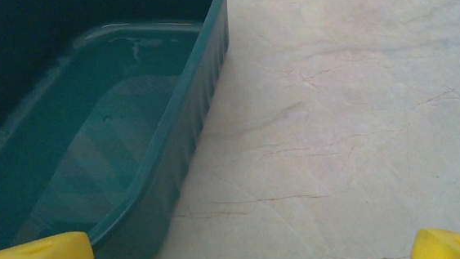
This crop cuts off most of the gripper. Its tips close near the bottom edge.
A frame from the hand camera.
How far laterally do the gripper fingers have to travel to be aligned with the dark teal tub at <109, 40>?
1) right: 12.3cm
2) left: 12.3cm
2
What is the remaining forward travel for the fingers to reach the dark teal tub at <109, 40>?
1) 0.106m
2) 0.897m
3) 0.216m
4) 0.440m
3
